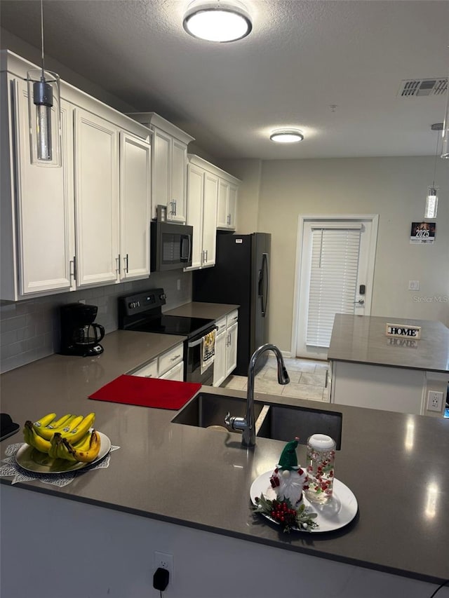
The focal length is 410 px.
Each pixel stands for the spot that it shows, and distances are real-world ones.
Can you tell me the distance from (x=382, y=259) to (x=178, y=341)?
130 inches

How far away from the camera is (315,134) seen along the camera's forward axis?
4.05 meters

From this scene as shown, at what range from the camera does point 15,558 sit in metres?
1.38

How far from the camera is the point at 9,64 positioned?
1.68 m

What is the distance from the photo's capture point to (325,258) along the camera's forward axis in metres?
5.45

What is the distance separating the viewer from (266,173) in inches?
215

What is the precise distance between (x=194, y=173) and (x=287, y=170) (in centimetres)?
191

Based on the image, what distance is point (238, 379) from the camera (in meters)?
4.88

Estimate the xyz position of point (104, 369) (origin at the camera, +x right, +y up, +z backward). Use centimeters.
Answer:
(-68, -40, -231)

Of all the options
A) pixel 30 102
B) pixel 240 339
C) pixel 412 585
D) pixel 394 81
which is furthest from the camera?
pixel 240 339

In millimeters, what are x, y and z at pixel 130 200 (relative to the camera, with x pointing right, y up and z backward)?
(-637, 668, -2742)

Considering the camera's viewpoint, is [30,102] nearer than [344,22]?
Yes

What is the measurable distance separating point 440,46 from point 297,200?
127 inches

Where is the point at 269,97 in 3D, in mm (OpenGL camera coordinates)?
(334, 1490, -2996)

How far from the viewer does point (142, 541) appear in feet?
3.99

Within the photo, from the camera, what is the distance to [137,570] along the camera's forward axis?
124 centimetres

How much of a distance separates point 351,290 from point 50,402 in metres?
4.36

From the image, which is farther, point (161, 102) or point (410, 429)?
point (161, 102)

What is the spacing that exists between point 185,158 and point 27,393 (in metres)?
2.48

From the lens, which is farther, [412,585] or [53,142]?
[53,142]

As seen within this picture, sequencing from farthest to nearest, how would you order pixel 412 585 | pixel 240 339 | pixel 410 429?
pixel 240 339 > pixel 410 429 > pixel 412 585

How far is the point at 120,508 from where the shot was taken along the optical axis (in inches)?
45.9

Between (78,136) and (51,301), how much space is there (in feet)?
3.17
